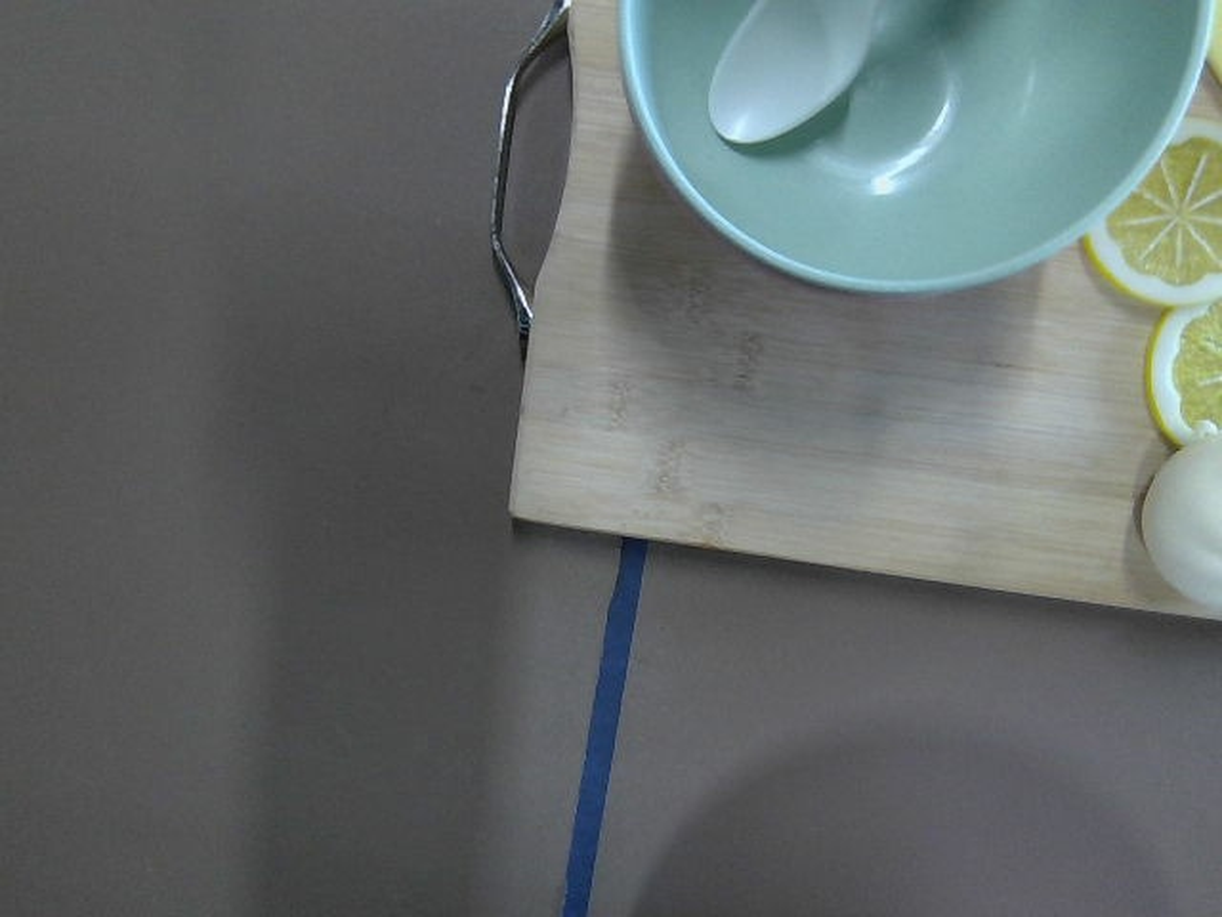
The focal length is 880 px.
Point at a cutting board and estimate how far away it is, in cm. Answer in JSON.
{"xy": [722, 402], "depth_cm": 29.0}
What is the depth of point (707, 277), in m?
0.287
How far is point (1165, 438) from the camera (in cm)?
28.6
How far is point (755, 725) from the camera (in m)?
0.313
